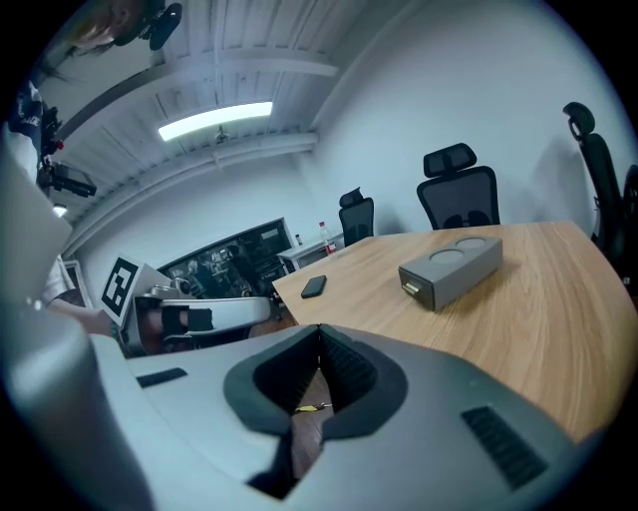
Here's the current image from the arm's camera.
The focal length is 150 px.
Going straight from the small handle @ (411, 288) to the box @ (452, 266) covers 0.09 meters.
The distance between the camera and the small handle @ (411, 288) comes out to 0.28 meters.
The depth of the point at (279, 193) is 2.71 meters.
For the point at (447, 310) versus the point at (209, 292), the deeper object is the point at (209, 292).
